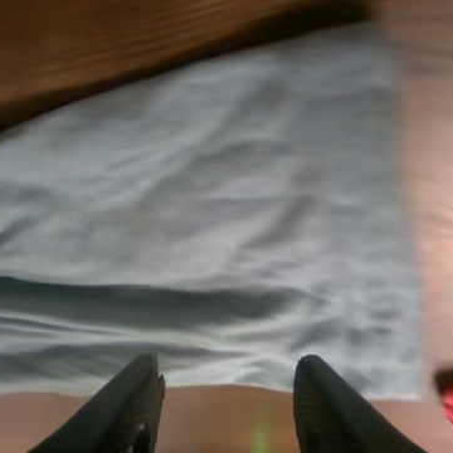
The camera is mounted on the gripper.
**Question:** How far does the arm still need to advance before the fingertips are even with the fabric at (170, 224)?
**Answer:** 0.080 metres.

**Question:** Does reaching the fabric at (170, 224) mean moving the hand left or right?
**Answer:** Left.

